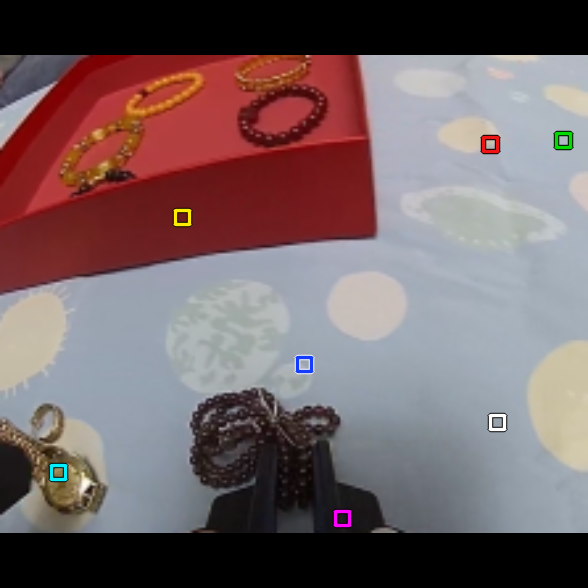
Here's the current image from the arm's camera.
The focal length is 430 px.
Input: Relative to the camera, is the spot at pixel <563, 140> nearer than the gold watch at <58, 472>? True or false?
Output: false
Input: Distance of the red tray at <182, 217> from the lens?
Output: 17.2 cm
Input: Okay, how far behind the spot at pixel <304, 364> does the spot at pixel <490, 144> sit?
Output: 5.3 cm
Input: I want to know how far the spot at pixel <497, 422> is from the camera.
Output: 12.3 cm
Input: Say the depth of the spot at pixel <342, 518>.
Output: 8.0 cm
